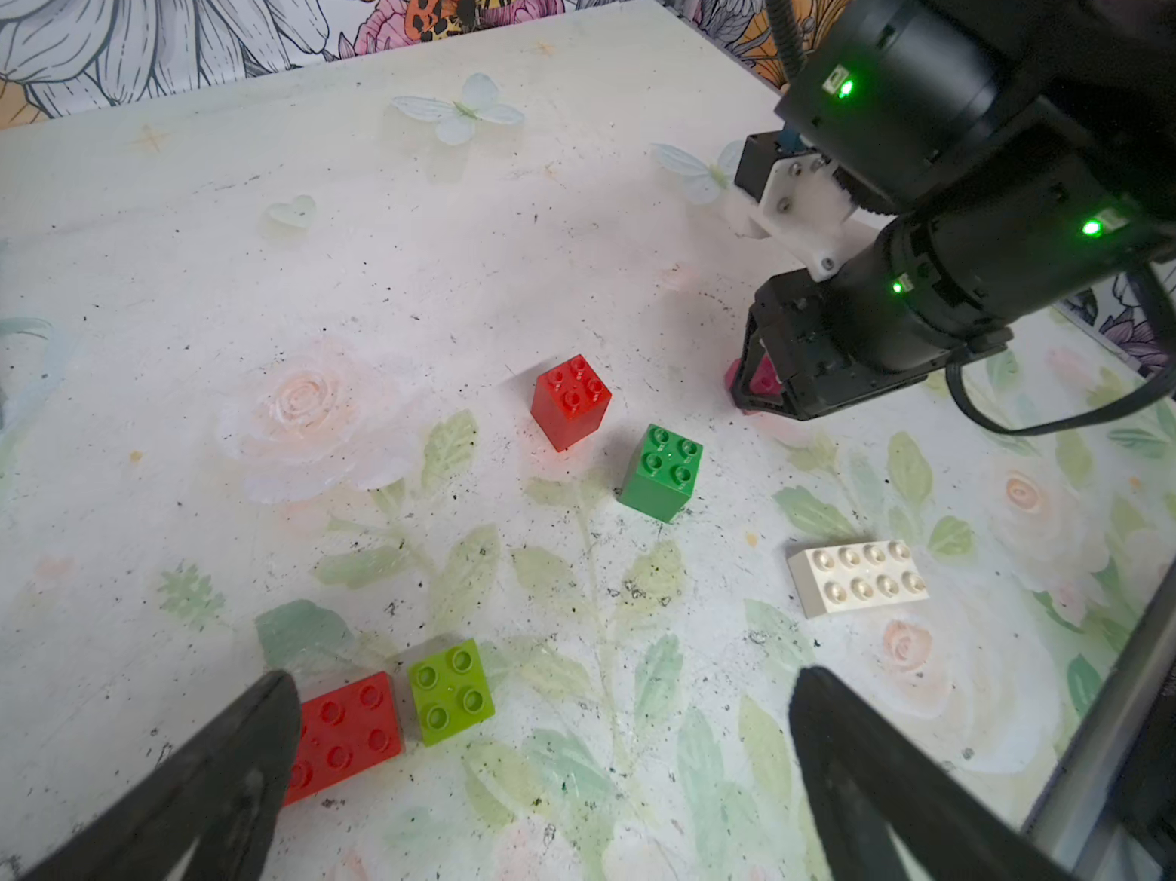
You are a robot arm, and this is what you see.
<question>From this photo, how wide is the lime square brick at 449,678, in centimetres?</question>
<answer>3 centimetres</answer>
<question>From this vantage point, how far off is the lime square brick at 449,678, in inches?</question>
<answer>9 inches</answer>
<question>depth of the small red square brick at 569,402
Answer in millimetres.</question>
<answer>278 millimetres</answer>
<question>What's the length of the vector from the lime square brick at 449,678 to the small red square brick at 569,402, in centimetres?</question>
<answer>14 centimetres</answer>
